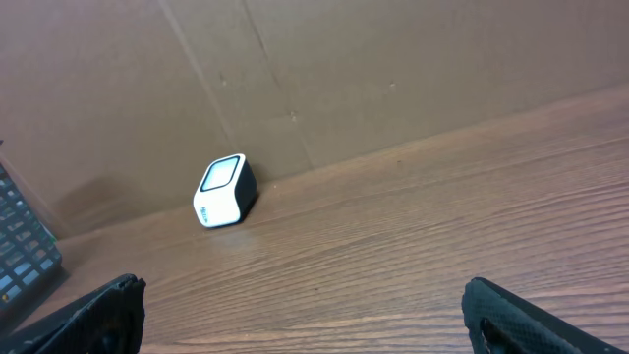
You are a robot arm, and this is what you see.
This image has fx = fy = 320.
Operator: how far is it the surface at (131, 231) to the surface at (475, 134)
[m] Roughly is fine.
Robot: 0.75
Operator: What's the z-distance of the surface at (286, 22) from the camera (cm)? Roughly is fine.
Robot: 54
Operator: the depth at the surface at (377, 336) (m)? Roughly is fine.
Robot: 0.28
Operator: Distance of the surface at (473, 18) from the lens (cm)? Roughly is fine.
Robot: 50
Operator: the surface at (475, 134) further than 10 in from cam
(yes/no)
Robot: yes
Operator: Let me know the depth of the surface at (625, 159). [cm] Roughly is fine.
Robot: 36
